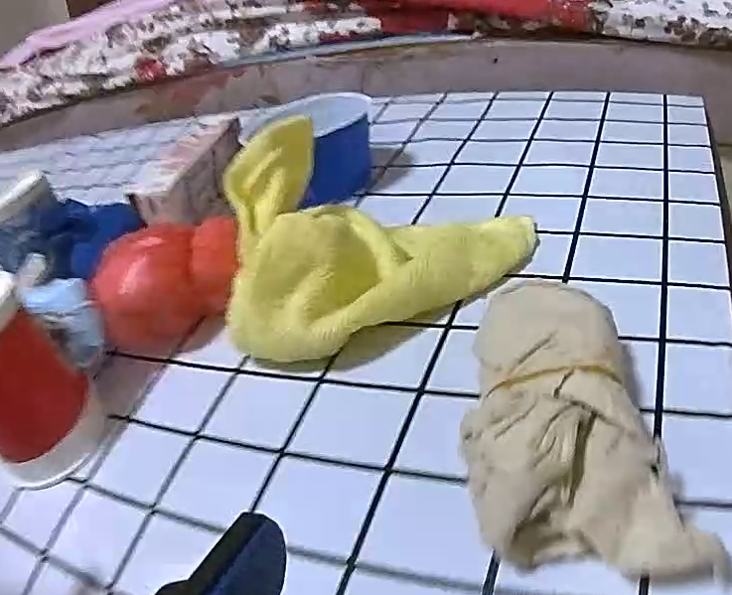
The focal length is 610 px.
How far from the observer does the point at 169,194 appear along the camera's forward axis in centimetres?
35.7

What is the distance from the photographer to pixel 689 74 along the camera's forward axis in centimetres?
46.0

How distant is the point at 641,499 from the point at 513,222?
18.3 centimetres

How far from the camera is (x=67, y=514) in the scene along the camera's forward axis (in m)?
0.235

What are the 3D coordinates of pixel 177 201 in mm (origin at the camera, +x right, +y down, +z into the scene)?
(-119, -59, 364)

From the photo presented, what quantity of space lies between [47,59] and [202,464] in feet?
2.908

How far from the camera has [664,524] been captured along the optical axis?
143mm

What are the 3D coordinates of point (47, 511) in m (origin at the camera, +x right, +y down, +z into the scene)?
(-0.152, 0.089, 0.240)

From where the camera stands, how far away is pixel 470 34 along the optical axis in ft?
1.755

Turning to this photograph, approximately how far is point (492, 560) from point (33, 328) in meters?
0.212

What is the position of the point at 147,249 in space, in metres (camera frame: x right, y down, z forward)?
(-0.110, -0.024, 0.291)

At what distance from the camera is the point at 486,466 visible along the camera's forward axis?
170 millimetres

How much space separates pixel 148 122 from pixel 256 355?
571mm

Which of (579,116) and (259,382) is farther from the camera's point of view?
(579,116)

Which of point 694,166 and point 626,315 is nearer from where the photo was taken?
point 626,315

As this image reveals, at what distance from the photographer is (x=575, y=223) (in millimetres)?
305

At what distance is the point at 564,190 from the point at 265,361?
0.626 feet

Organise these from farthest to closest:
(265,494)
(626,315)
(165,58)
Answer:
(165,58)
(626,315)
(265,494)

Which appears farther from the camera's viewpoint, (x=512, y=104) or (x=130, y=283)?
(x=512, y=104)

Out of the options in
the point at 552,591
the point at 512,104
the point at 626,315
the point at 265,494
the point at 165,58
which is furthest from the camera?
the point at 165,58

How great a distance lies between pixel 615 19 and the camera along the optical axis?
0.459m

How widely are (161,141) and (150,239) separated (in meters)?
0.345

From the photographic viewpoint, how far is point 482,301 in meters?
0.272
